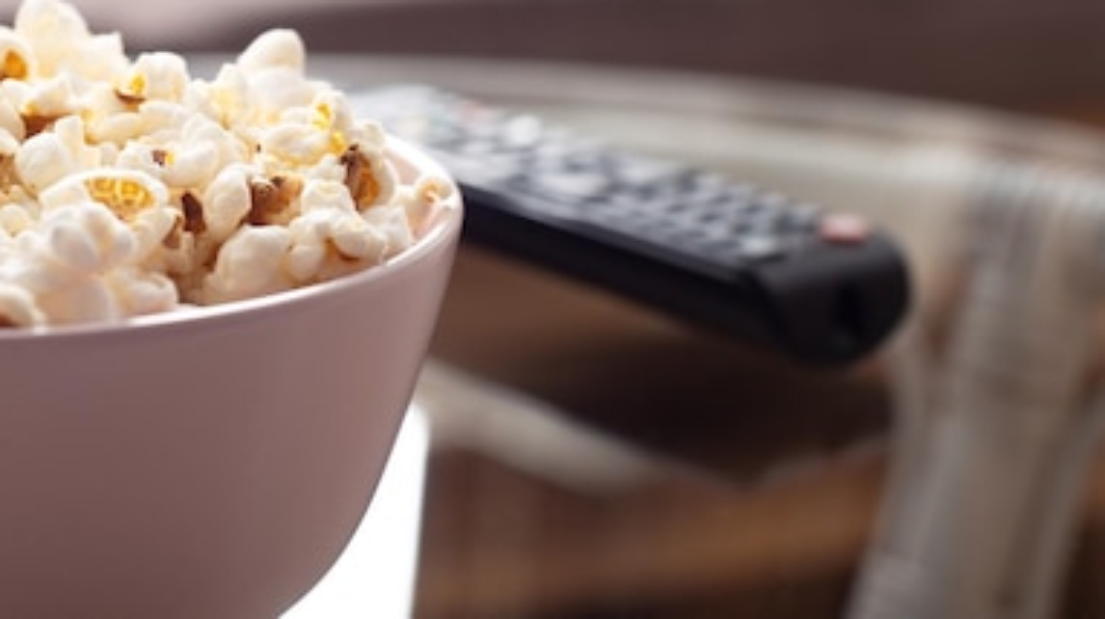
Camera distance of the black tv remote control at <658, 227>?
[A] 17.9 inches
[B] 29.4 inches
B
